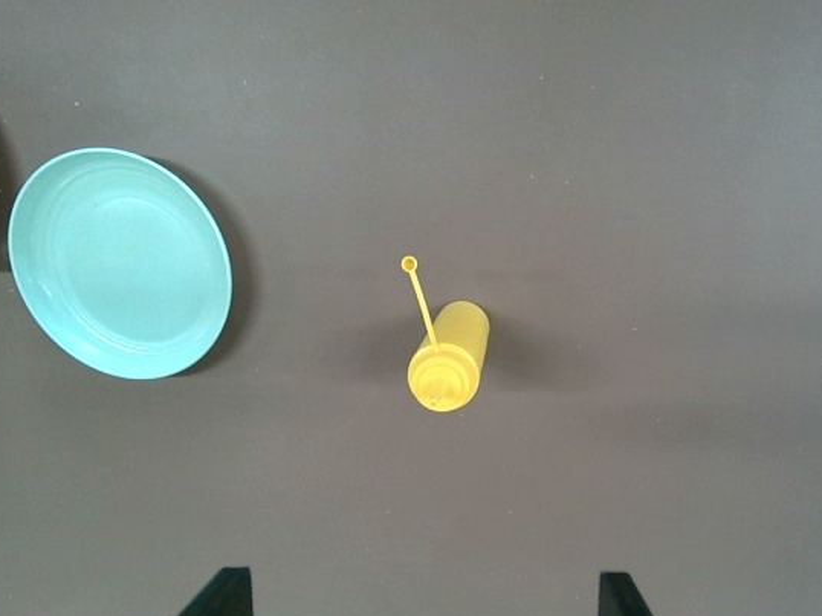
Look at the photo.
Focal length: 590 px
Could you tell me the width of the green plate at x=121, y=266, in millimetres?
About 200 millimetres, judging by the image.

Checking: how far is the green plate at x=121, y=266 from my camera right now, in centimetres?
About 52.5 centimetres.

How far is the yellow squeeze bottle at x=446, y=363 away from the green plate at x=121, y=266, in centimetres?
34.4 centimetres or so.

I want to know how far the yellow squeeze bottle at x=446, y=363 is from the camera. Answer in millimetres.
376 millimetres from the camera.

